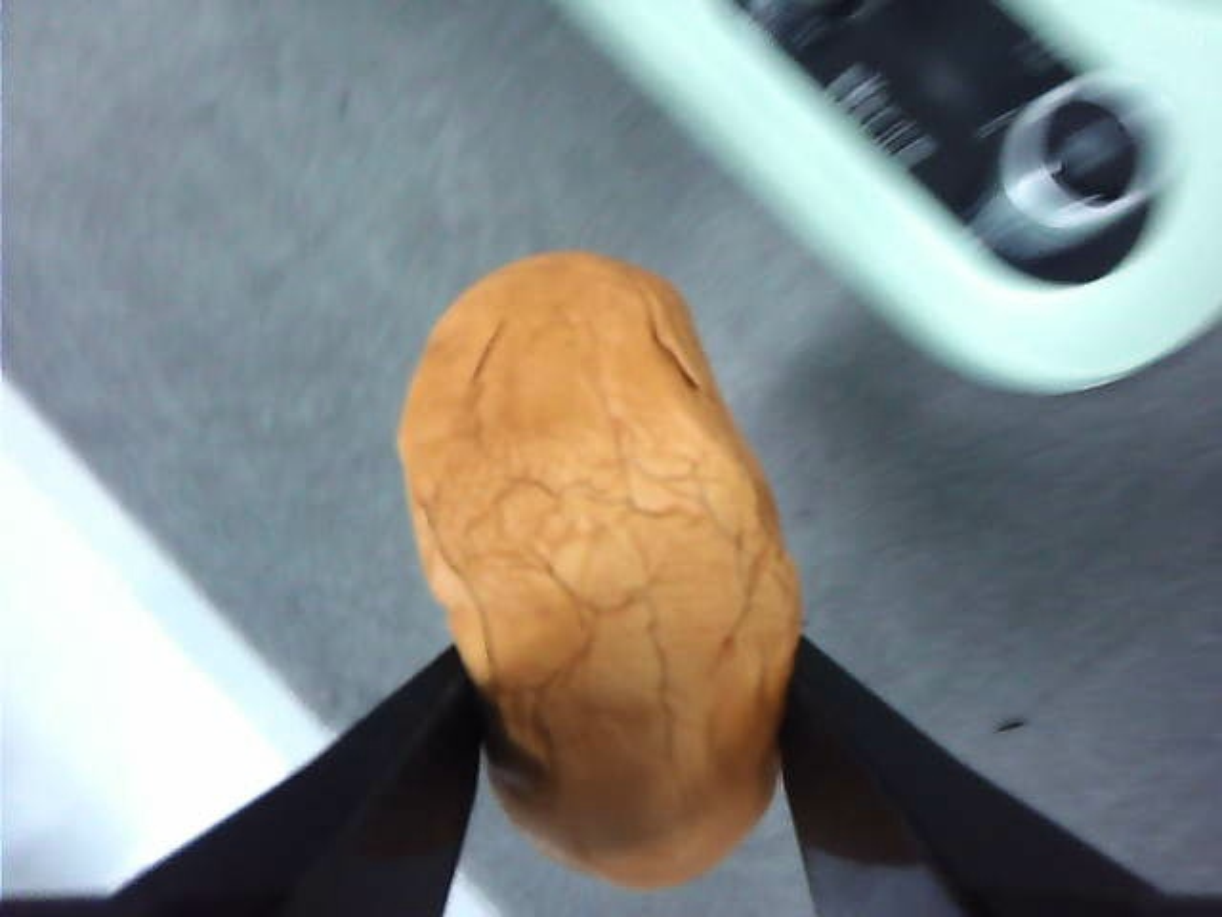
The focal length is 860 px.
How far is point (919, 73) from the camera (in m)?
0.212
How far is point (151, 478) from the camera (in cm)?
28.2
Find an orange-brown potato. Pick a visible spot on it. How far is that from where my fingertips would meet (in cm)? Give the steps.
Where the fingertips would meet: at (633, 662), depth ≈ 12.3 cm
Orange-brown potato: at (602, 575), depth ≈ 10.0 cm
Ahead = object depth - fingertip depth = 10.0 - 12.3 = -2.3 cm
Right of the fingertips ≈ -0.4 cm
Down from the fingertips ≈ -1.6 cm
Total distance = √(ahead² + right² + down²) = √((-2.3)² + (-0.4)² + (-1.6)²) = 2.8 cm
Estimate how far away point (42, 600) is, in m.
0.282
